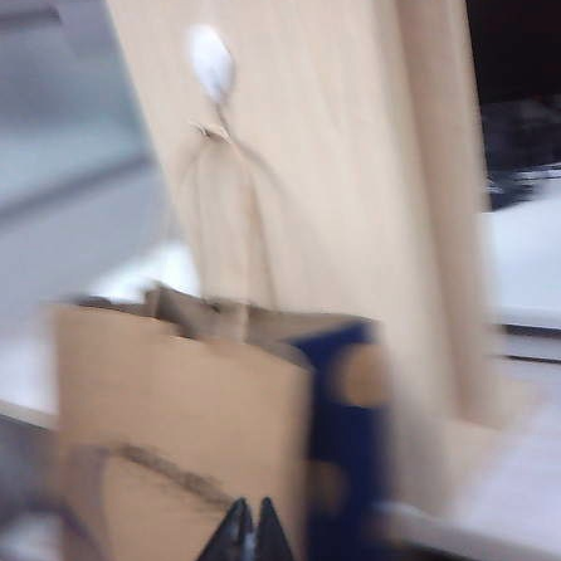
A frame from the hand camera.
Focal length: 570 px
the paper bag at pixel (181,449) side relative to gripper (left/right):
Left.
jaw tips to the paper bag at pixel (181,449) forward along the gripper's pointing direction:
5.9 in.
